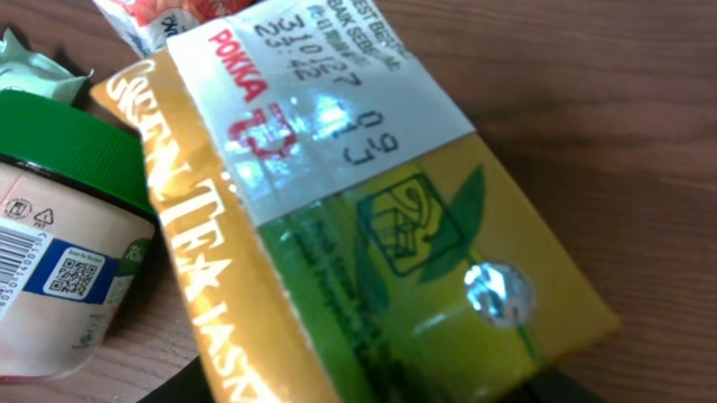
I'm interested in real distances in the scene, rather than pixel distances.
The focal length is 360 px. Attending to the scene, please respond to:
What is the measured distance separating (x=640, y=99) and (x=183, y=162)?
231 millimetres

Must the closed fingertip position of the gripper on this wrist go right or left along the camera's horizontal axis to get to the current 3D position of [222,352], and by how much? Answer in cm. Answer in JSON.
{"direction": "left", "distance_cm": 2.1}

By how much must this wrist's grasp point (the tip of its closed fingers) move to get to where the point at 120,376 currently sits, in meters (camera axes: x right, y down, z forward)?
(-0.098, 0.039, 0.056)

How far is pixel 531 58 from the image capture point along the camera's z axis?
20.3 cm

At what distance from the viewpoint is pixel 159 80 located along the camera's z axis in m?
0.08

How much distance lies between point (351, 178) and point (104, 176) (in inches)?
3.86

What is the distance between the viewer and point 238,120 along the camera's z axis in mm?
73

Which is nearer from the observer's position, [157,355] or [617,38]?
[157,355]

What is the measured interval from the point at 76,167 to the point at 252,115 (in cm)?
8.1

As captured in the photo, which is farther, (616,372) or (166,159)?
(616,372)

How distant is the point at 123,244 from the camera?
0.13m

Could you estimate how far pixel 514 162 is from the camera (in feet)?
0.60

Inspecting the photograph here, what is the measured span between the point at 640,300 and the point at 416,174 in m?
0.16

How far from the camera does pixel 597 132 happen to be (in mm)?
189

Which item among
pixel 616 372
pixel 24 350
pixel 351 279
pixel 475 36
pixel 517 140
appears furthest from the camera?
pixel 475 36

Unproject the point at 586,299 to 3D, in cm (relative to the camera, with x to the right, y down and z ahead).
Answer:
(3.9, 1.7, 6.1)

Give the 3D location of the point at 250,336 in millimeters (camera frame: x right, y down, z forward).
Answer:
(-17, 22, 59)

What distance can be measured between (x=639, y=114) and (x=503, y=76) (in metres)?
0.07

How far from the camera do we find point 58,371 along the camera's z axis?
117 mm

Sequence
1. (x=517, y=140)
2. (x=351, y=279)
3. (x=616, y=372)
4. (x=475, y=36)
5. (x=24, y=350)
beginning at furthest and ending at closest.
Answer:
(x=475, y=36), (x=517, y=140), (x=616, y=372), (x=24, y=350), (x=351, y=279)

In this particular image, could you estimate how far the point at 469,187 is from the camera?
6.9 cm

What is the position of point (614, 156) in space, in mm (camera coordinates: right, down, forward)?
(133, -22, 184)

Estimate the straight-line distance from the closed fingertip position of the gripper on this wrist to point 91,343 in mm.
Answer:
100

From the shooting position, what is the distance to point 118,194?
4.87 inches

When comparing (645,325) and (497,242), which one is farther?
(645,325)

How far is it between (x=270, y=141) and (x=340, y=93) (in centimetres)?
1.8

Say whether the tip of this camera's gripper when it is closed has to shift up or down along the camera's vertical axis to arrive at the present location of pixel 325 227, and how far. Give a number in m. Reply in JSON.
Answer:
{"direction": "up", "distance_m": 0.030}
